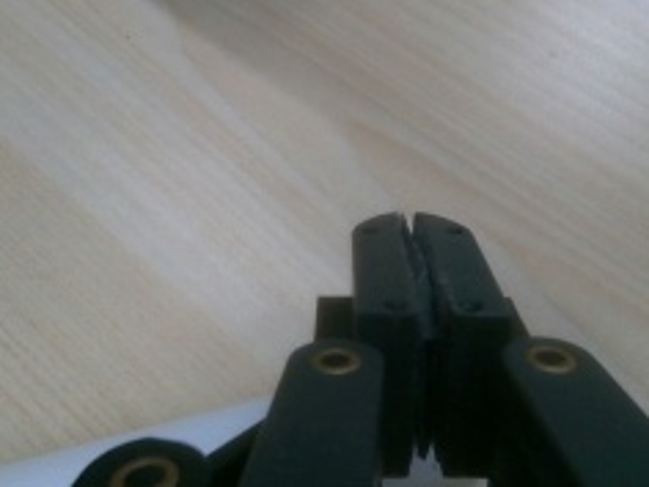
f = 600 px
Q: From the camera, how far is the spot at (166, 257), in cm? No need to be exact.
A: 15 centimeters.
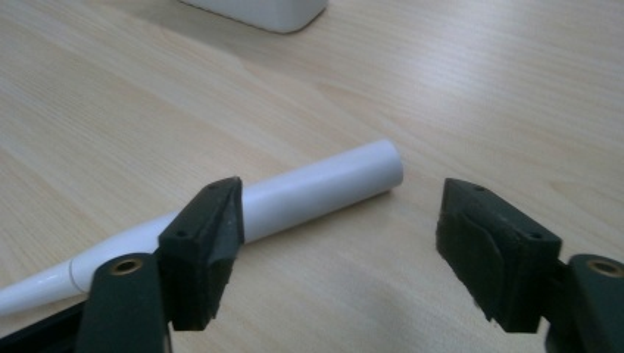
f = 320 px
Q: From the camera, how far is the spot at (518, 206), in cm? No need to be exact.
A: 16 centimeters.
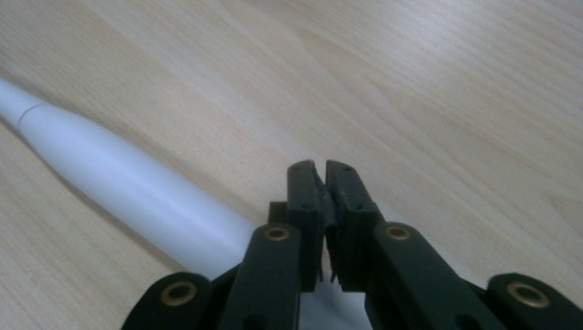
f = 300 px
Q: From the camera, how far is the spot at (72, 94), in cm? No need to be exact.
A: 14 centimeters.
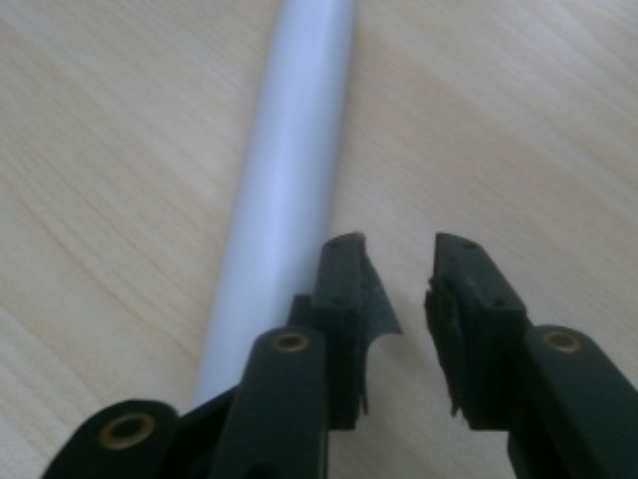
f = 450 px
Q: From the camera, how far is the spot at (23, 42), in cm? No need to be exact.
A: 16 centimeters.
